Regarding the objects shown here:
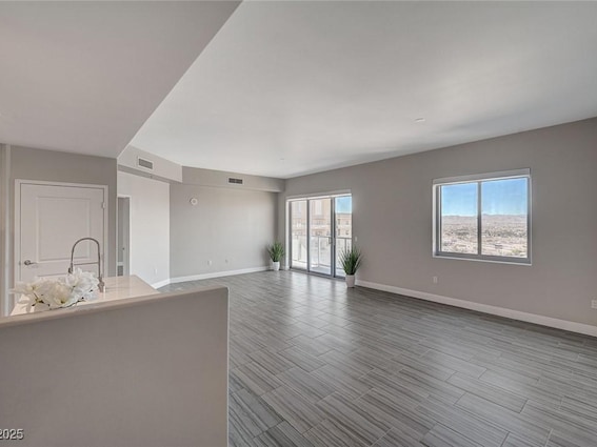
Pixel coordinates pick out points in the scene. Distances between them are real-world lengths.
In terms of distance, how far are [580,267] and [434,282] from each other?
1.91 m

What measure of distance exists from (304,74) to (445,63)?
1.14 metres

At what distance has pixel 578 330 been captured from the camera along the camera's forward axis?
347 centimetres

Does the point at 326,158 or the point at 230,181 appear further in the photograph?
the point at 230,181

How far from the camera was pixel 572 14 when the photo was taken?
168cm

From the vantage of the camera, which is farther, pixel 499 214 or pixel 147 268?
pixel 147 268

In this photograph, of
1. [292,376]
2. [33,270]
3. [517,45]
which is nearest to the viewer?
[517,45]

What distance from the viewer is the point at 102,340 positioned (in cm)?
108

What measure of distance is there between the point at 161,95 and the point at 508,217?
4787mm

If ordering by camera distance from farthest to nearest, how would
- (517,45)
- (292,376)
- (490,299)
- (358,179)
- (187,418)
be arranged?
(358,179) > (490,299) > (292,376) > (517,45) > (187,418)

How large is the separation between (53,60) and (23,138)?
7.05ft

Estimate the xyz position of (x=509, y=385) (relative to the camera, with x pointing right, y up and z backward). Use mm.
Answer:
(1845, -1419, -2392)

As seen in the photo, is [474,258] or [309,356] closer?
[309,356]

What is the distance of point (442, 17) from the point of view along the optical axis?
1687mm

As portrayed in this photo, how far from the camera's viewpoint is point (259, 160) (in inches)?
226

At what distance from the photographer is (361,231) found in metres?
6.19

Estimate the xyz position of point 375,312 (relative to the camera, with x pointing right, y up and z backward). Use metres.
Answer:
(1.21, -1.41, -4.32)

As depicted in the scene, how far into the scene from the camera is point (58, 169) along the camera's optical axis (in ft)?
11.8

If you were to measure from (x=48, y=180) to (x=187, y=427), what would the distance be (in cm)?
375

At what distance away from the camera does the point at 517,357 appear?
9.47ft

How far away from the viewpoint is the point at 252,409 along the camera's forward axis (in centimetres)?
214

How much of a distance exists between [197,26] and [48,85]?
1316mm

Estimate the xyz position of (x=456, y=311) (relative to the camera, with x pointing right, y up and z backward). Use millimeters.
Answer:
(2499, -1397, -4327)
